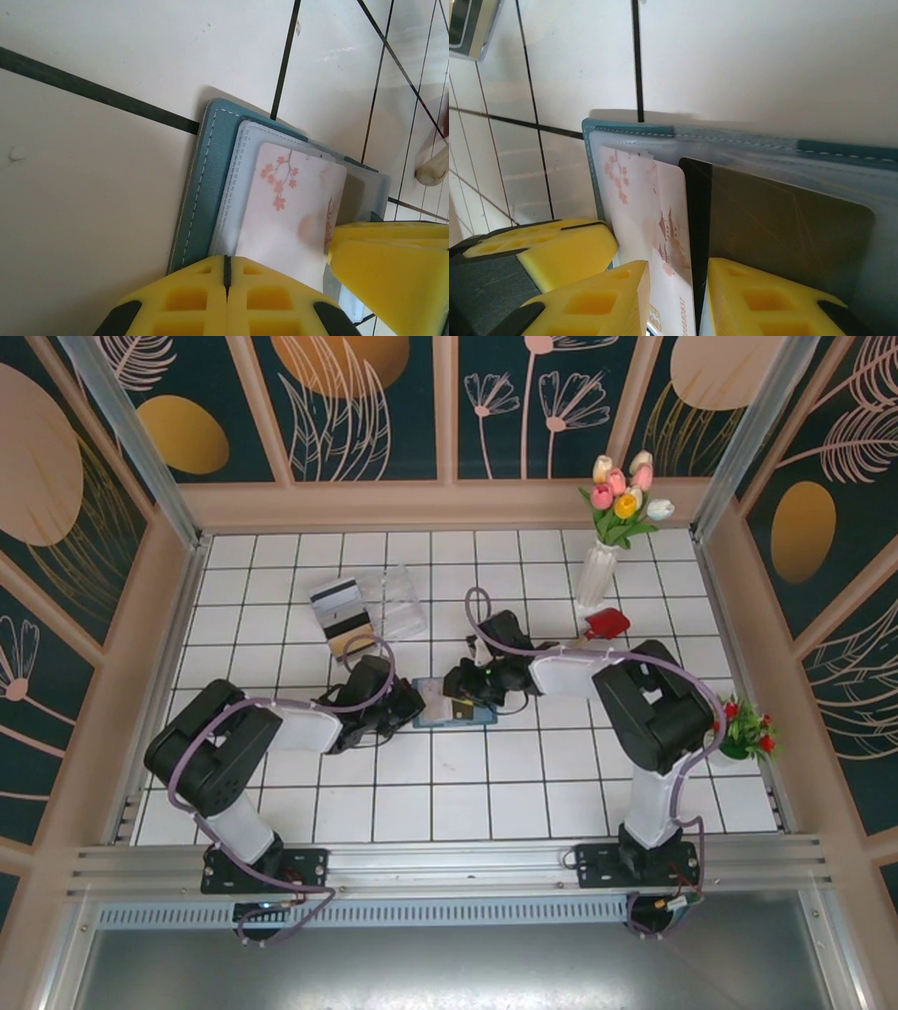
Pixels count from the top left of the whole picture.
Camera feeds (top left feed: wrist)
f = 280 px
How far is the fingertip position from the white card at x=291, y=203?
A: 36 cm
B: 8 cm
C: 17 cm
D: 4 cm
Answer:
D
